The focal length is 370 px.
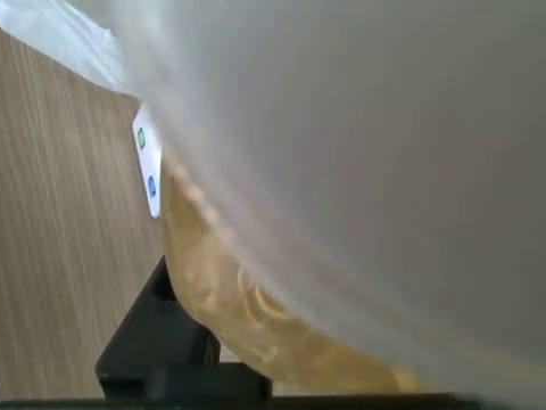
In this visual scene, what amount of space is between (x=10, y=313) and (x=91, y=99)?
7.24 inches

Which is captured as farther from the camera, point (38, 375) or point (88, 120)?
point (88, 120)

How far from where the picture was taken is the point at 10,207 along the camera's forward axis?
0.284 meters

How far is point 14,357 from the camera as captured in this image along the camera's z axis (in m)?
0.261

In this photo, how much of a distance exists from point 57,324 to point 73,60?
0.210m

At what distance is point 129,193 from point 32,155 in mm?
76

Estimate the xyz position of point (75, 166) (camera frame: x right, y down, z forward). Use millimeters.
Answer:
(-163, -32, 313)

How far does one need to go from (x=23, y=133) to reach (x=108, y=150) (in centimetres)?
6.2

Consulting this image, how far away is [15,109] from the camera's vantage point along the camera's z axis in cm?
30.4

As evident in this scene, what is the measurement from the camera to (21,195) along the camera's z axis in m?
0.290

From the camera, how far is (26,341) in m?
0.266

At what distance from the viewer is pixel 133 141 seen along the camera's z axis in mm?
341

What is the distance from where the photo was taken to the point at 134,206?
32.7 cm

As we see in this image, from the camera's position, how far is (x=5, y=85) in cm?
30.6

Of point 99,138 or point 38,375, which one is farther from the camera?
point 99,138

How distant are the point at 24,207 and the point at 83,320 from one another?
0.316 feet

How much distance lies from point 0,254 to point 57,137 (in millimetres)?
101

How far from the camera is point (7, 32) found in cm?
31.0

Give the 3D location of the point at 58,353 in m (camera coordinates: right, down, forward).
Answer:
(-0.154, 0.107, 0.273)

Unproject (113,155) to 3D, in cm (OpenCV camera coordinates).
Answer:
(-13.9, -4.3, 33.0)
